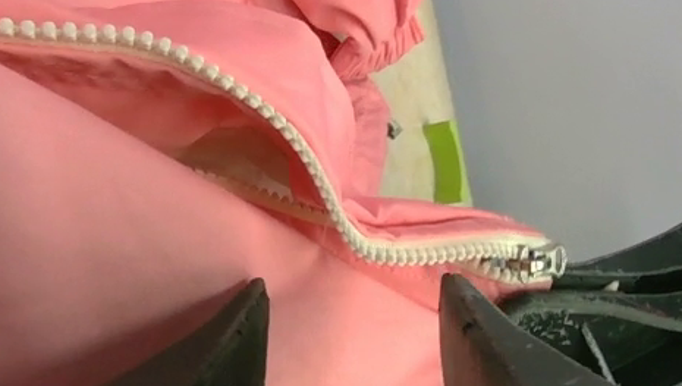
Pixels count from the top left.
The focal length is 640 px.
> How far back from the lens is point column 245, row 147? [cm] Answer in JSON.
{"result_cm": 15.2}
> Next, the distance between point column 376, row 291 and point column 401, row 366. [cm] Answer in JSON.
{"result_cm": 2.6}
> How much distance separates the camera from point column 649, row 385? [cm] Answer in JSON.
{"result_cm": 23.3}
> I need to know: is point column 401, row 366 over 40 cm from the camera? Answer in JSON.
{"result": false}
